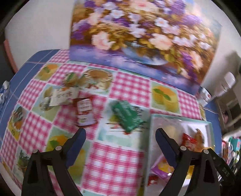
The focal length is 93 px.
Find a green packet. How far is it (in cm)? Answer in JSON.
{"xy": [128, 116], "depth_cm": 20.9}
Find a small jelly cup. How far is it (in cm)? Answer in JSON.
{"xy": [69, 78], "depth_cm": 25.1}
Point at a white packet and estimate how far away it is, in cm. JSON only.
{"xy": [63, 96], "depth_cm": 22.0}
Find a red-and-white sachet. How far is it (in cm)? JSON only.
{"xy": [84, 111], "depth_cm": 20.0}
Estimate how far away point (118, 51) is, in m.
0.29
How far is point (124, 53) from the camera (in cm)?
28.8
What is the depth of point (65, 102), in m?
0.22
